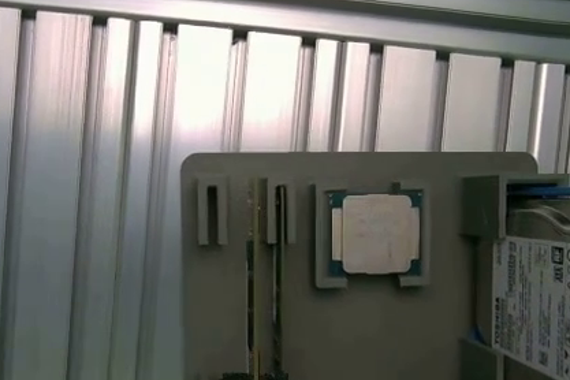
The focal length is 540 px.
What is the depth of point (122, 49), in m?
0.305
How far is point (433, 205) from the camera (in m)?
0.308
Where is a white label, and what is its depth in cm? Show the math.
Location: (543, 278)
Edges: (541, 371), (545, 241)
Apparent size = sqrt((545 - 541)**2 + (371 - 241)**2) = 130 px
Physical size ~ 6.0 cm
Distance = focal length * physical size / apparent size = 540 * 6.0 / 130 = 24.9 cm
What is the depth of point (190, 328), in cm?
30.3
